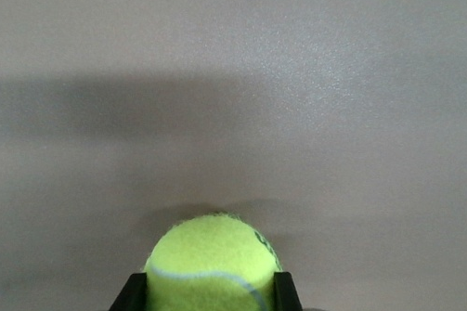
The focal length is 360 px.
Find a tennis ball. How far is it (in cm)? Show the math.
Position in the image: (210, 268)
Endpoints: (148, 296), (273, 296)
Span in the image = 273 − 148 = 125 px
Actual span ≈ 5.0 cm
Distance from the camera = focal length × actual span / span in the image = 360 × 5.0 / 125 = 14.4 cm
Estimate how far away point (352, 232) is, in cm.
18.9
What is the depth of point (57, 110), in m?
0.171
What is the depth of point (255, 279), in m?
0.140
